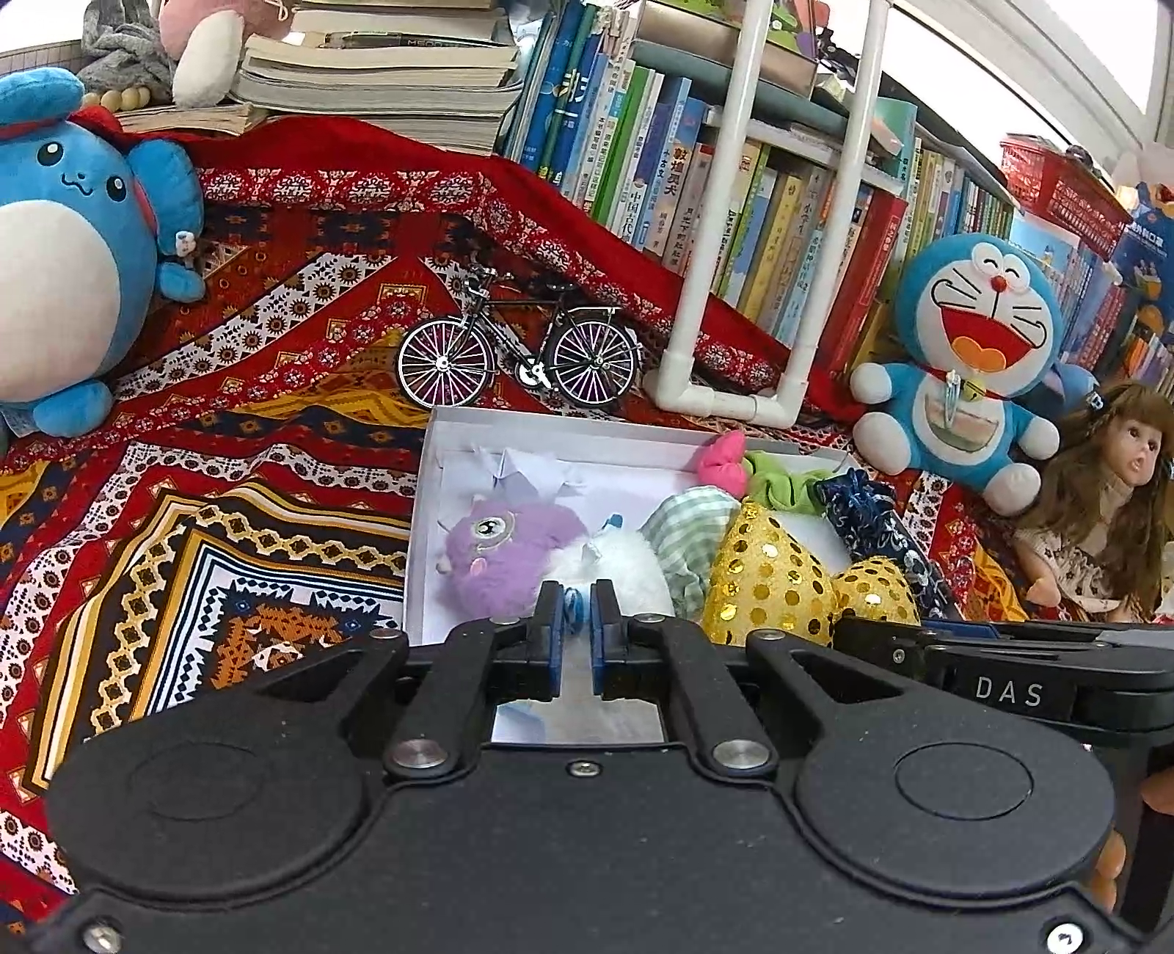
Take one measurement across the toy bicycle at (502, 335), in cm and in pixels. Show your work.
Actual span ~ 17.0 cm
Opposite edges: (405, 335), (635, 335)
Span in the image = 635 - 405 = 230 px
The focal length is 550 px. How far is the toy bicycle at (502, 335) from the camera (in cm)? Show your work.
Depth = focal length * actual span / span in the image = 550 * 17.0 / 230 = 40.7 cm
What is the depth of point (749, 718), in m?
0.066
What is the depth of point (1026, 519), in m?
0.369
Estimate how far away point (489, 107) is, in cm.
29.6
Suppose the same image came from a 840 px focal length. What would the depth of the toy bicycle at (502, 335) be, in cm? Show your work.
Depth = focal length * actual span / span in the image = 840 * 17.0 / 230 = 62.1 cm
